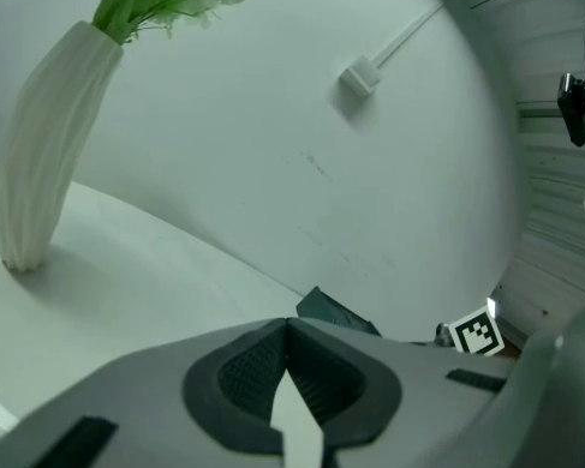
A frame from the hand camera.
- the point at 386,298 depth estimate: 65.9cm
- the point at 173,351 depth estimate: 6.0cm
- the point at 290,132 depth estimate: 39.6cm
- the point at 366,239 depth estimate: 54.2cm
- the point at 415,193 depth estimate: 53.7cm
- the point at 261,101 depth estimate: 35.7cm
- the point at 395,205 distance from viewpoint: 53.1cm
